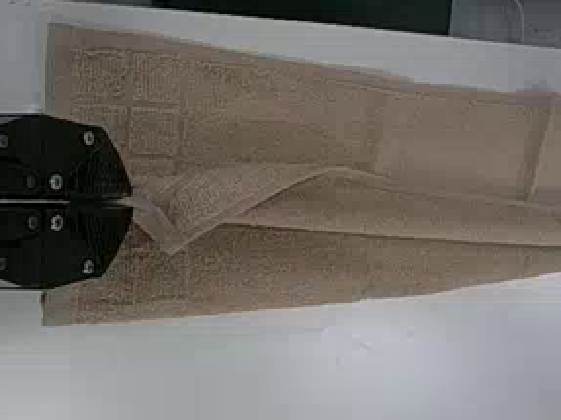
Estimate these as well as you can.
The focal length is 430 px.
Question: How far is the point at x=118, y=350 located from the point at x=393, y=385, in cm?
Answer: about 26.9 cm

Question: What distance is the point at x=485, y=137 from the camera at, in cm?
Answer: about 37.7 cm

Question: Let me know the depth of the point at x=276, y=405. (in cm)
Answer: about 35.3 cm

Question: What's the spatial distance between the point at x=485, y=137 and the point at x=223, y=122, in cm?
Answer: about 24.2 cm

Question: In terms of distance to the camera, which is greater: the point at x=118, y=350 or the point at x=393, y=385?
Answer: the point at x=393, y=385

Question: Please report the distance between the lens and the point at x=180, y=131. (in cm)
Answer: about 26.4 cm

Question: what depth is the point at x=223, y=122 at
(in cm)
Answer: about 27.4 cm

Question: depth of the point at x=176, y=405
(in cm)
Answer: about 30.9 cm

